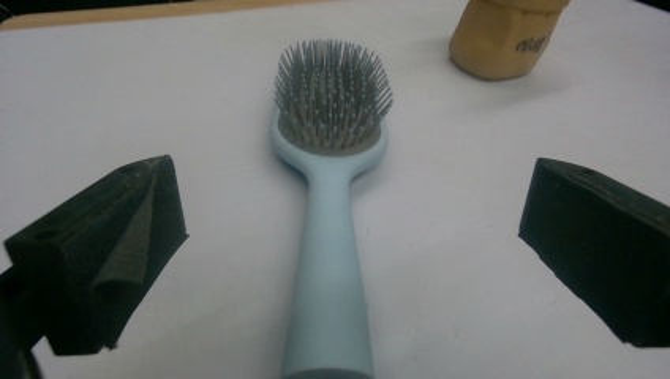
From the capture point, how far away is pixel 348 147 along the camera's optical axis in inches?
9.99

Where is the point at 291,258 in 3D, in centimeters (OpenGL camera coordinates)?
(-2.8, -4.5, -22.4)

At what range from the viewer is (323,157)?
25.1 centimetres

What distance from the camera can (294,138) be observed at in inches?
10.04

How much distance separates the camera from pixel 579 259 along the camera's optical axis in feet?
0.252

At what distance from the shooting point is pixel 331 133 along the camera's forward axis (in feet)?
0.818

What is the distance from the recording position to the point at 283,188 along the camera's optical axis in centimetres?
26.3

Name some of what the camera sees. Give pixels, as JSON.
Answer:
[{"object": "hairbrush", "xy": [331, 237]}]

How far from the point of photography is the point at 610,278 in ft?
0.231

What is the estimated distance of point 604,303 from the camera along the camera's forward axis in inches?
2.86
